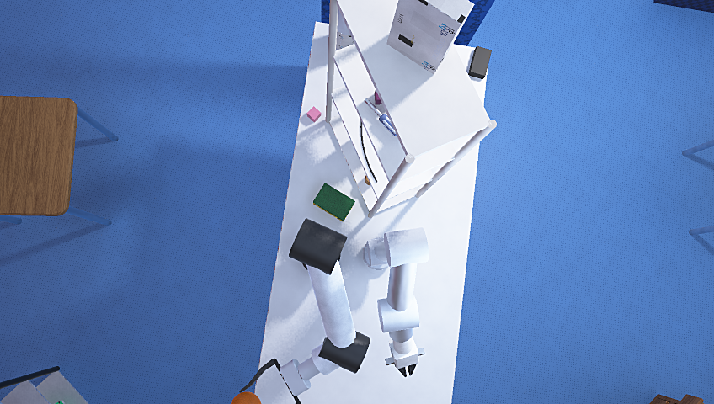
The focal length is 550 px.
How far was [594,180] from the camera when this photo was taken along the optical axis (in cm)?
261.6

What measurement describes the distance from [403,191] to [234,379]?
4.599ft

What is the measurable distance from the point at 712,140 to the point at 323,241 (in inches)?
85.01

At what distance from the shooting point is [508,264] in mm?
2526

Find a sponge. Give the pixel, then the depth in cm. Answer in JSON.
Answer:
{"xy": [333, 202], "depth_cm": 160.6}

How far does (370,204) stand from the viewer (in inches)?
64.06

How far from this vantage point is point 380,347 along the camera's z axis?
1581mm

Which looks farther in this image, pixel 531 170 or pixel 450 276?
pixel 531 170

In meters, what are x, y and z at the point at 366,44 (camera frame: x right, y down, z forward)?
(0.017, -0.271, 0.953)

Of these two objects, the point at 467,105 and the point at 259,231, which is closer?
the point at 467,105

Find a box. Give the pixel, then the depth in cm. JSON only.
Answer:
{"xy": [427, 29], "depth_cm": 83.6}

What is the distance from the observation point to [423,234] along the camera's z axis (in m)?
1.093

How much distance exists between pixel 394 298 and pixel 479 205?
1.515 meters

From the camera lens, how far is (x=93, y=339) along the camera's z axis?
2.355 metres

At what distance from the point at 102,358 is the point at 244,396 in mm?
1320

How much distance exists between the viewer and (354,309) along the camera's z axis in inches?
62.71

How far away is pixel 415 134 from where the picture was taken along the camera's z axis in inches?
36.75

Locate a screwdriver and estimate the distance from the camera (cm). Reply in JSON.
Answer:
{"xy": [381, 118], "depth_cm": 116.0}

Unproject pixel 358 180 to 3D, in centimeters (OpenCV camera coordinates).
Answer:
(0.4, -6.3, 163.6)

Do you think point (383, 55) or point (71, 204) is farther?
point (71, 204)
